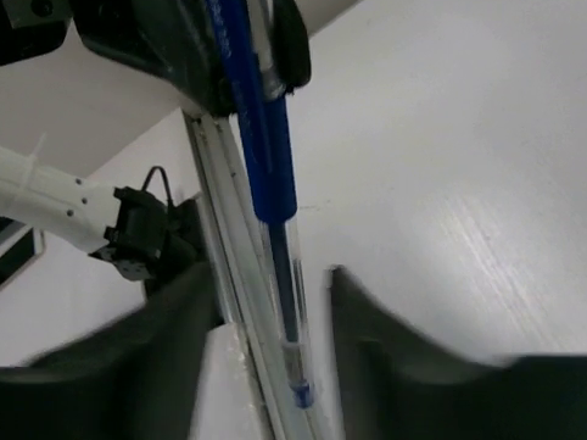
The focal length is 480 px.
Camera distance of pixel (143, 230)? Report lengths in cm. ~51.3 cm
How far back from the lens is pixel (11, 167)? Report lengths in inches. ~16.8 in
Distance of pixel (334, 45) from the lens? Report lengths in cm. ~66.4 cm
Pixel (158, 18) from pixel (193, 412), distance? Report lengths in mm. ~92 mm
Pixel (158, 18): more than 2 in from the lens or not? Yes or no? yes
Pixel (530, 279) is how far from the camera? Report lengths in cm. ~41.3 cm
